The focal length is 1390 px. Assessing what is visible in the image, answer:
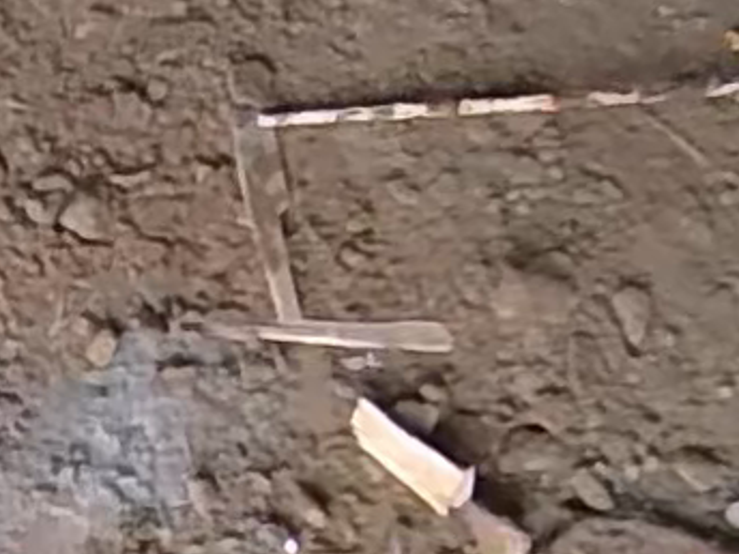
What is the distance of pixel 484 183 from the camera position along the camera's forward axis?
714mm

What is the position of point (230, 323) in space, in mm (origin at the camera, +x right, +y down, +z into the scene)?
(-69, 23, 688)

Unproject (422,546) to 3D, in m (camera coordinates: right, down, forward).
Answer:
(0.025, 0.126, 0.650)

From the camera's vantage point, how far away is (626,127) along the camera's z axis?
722 millimetres

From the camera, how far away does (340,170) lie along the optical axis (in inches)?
28.23

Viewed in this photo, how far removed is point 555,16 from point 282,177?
17.2 centimetres

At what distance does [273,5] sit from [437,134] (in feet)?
0.376

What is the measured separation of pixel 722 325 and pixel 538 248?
98mm

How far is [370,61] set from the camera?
2.424ft

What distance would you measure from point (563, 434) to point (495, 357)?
50 millimetres

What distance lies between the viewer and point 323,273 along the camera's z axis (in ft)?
2.290

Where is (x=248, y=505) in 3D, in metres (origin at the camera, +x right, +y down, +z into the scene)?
(-0.057, 0.108, 0.654)

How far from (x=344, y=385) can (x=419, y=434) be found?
0.158ft

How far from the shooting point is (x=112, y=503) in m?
0.649

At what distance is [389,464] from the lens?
65.0 centimetres

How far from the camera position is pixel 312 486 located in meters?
0.660

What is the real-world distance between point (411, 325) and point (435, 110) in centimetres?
11.7

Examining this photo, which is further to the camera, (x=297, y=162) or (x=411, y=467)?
(x=297, y=162)

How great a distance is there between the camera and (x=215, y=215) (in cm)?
70.6
